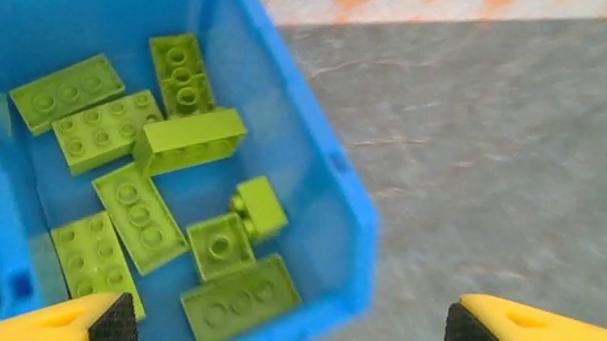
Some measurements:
- Sweeping the gripper from the image's right edge toward its left edge, which object does it meet first, the lime green lego at 88,83 or the shorter green brick at 222,251?
= the shorter green brick
- Suppose the lime green brick at 97,135 gets bumped rightward in the photo. Does that move it toward the centre?
= yes
- When the shorter green brick at 222,251 is pulled away from the lime green lego at 88,83, which side of the shorter green brick at 222,251 goes first, left or right?
= right
- To approach the lime green brick at 97,135 from its side facing toward the gripper, should you come in from the left or right, in the camera's view?
= right
